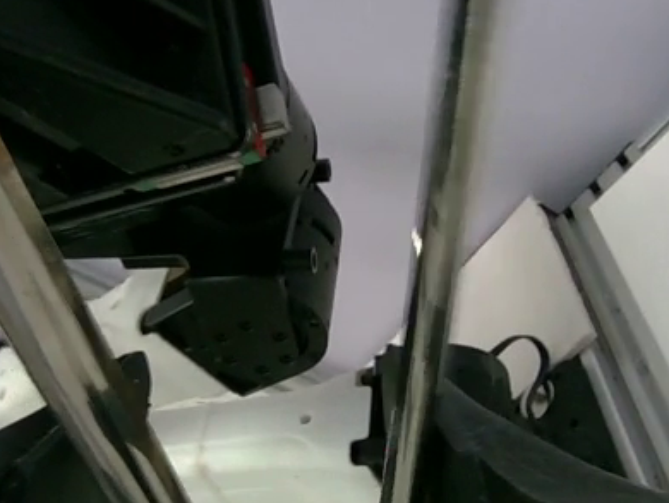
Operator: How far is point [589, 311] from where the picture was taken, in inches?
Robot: 18.4 in
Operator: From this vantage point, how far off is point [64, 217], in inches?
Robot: 5.9 in
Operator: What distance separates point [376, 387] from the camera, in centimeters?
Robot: 35.8 cm
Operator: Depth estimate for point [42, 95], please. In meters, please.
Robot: 0.098 m
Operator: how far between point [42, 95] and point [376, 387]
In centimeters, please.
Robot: 28.4 cm
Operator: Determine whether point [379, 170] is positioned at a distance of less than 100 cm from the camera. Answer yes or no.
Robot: yes
